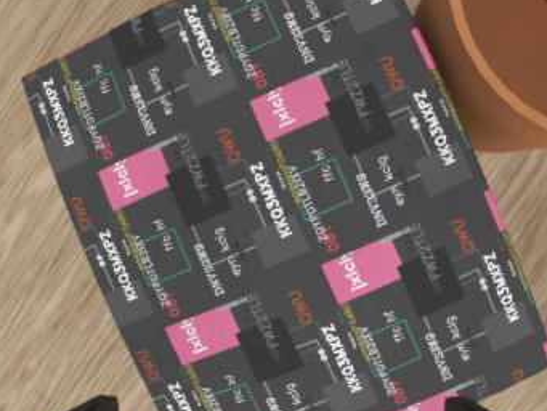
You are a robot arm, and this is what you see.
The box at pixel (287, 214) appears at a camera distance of 6.8 in.
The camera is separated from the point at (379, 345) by 6.8 in.
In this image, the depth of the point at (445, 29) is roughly 6.2 in.
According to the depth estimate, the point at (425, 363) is 6.7 in from the camera.
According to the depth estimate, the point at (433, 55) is 7.2 in from the camera.
